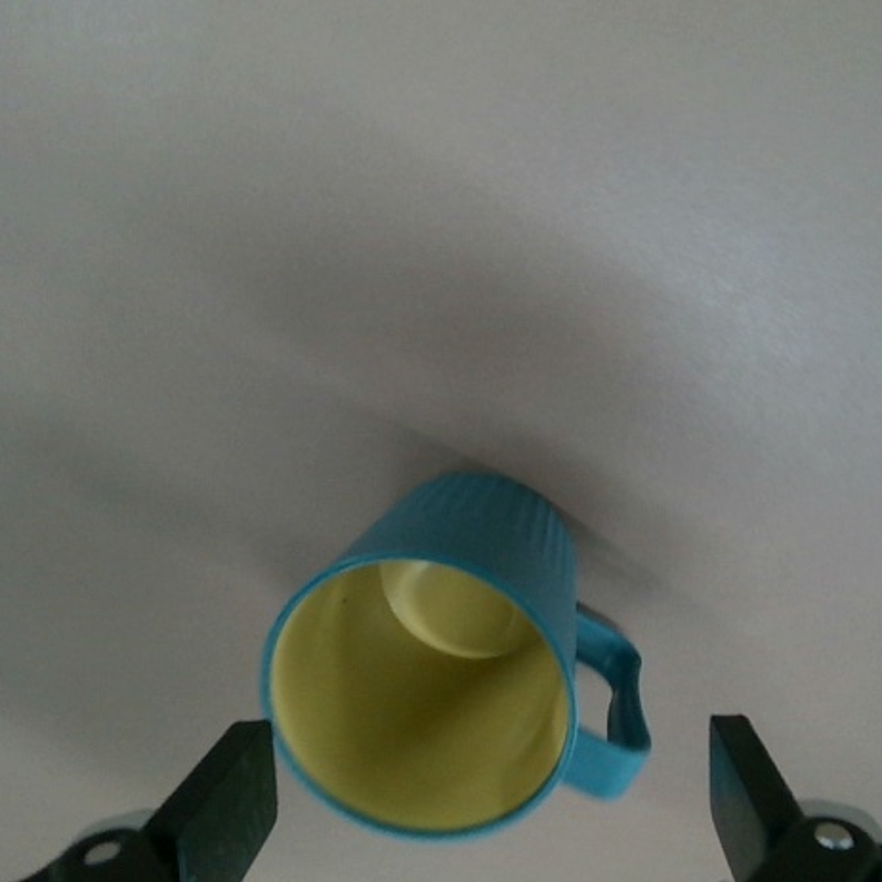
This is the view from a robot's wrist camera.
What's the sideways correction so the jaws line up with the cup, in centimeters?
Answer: left 3.0
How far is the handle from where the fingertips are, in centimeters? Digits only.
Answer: 11.5
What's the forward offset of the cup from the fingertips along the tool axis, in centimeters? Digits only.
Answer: 8.7
